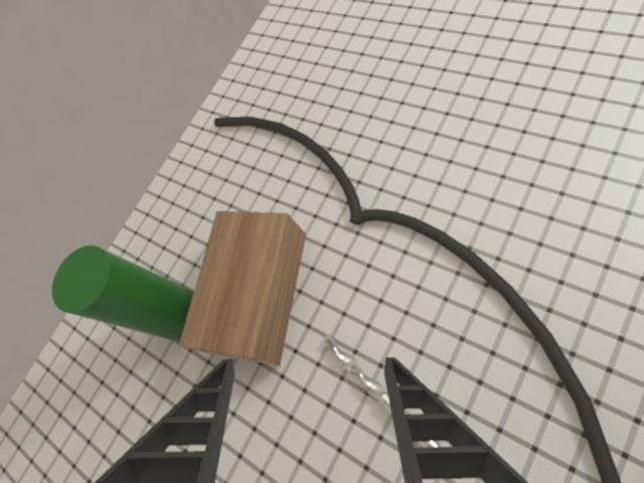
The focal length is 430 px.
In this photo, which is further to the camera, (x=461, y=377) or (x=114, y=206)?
(x=114, y=206)

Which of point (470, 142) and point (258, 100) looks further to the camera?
point (258, 100)

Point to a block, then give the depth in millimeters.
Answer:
[246,287], 222 millimeters

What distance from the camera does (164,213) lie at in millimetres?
299

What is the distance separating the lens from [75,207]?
5.202 ft

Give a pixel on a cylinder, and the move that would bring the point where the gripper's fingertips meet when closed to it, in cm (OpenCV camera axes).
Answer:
(121, 293), offset (-8.9, -1.5, 6.3)

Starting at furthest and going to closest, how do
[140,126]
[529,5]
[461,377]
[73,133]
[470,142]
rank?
1. [73,133]
2. [140,126]
3. [529,5]
4. [470,142]
5. [461,377]

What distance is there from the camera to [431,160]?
250 mm

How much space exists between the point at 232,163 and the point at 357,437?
0.188 m

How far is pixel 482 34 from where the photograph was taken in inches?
10.64

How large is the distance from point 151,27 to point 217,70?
0.496 m

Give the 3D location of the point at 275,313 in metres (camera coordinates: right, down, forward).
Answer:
(-0.024, 0.037, 0.224)

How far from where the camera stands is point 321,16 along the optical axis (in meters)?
0.321

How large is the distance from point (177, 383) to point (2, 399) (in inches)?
59.47

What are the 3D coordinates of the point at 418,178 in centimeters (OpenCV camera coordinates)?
(5.5, -3.6, 24.8)

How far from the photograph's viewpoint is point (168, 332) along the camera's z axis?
242 mm

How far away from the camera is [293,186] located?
0.897 ft

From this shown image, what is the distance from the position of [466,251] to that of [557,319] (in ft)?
0.167

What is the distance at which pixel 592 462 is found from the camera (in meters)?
0.177
